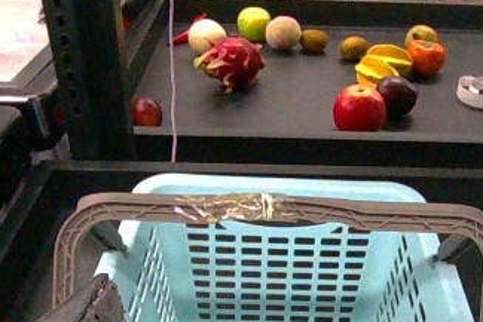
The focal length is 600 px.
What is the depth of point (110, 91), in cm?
85.9
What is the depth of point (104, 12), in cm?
79.7
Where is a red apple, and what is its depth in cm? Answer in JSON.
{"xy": [360, 112], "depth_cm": 108.8}
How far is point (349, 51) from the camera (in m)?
1.413
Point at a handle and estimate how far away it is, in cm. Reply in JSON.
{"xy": [459, 220], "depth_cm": 39.6}
